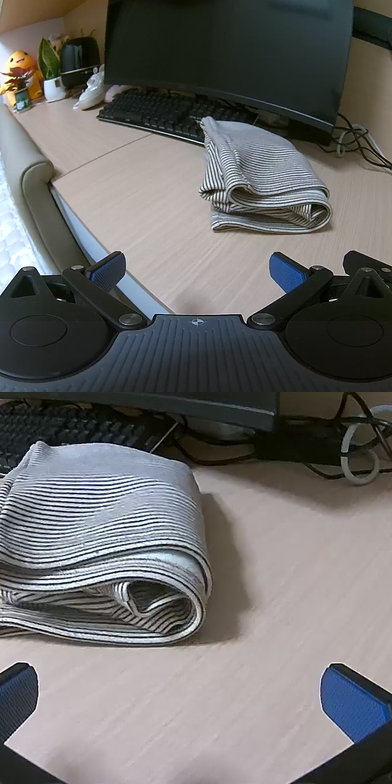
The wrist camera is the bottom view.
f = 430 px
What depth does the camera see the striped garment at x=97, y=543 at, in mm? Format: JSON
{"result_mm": 260}
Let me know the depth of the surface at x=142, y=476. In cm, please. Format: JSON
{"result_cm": 30.5}
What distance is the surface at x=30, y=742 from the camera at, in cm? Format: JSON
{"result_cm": 21.9}
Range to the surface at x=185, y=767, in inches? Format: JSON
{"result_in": 8.0}
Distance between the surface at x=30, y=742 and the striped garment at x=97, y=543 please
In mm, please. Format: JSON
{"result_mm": 126}
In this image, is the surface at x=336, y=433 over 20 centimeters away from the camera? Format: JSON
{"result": true}
